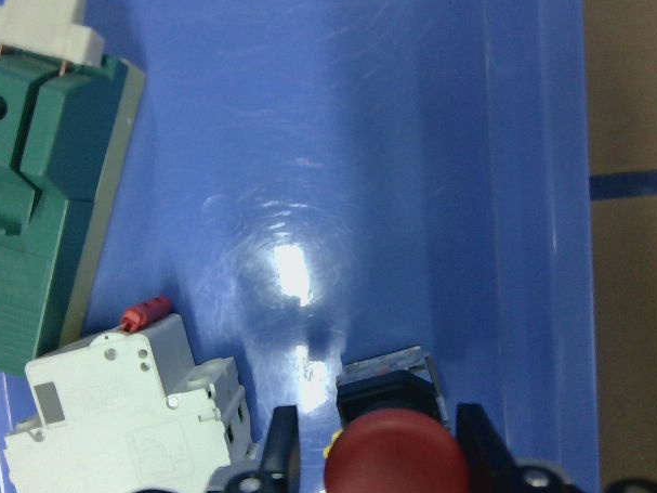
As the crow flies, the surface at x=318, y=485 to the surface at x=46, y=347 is 12 cm.
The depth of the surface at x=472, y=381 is 20 cm.
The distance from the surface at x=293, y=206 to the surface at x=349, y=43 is 7 cm.
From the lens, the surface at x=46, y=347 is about 18 cm away.
